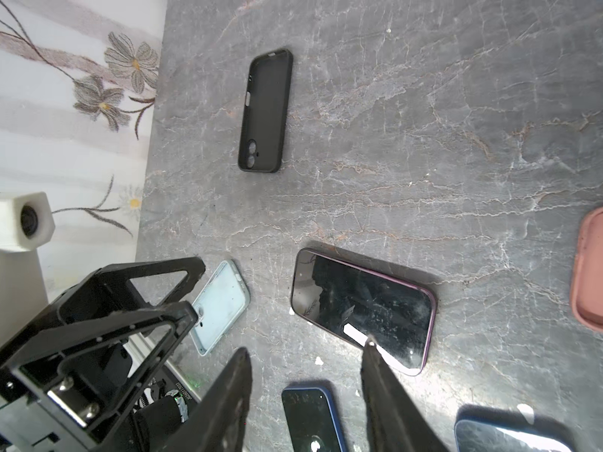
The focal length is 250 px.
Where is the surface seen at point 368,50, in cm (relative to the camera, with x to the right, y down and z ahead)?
(7.1, -17.3, 26.1)

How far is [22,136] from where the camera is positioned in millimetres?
454

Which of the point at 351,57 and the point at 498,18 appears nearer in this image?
the point at 498,18

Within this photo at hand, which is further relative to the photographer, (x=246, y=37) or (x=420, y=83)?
(x=246, y=37)

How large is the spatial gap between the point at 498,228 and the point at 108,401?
11.24 inches

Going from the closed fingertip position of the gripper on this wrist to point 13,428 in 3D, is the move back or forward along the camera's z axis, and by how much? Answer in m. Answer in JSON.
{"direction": "forward", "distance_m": 0.041}

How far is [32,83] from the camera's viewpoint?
448 millimetres

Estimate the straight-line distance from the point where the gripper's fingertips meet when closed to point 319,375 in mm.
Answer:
230

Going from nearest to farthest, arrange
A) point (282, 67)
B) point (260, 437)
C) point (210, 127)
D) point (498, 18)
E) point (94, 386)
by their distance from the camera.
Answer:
point (94, 386) < point (498, 18) < point (282, 67) < point (260, 437) < point (210, 127)

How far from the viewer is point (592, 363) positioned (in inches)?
6.60

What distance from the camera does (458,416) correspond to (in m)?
0.214

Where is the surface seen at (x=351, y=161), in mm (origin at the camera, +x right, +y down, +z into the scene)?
(54, -66, 272)

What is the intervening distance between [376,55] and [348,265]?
20.3 cm

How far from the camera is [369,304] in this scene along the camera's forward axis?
0.245 meters

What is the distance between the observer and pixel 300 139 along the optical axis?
0.313 meters

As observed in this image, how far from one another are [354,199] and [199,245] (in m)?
0.294

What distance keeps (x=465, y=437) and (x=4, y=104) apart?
2.466 feet

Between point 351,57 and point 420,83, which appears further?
point 351,57

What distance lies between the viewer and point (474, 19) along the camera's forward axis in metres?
0.204

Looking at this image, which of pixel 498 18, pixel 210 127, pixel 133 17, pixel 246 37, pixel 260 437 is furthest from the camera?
pixel 133 17

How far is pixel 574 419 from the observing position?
17.3 centimetres

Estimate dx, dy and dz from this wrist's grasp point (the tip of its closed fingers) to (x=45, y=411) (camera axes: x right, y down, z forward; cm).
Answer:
(-13.1, 4.1, 3.9)

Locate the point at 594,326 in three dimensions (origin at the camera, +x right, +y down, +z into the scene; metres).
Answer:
(0.184, 0.059, 0.160)

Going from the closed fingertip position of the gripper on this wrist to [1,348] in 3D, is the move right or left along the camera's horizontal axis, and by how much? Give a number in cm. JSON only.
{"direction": "left", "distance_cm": 16.9}

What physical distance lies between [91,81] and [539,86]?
27.49 inches

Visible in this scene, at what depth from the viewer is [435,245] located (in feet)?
0.737

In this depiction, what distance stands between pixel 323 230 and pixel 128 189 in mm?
535
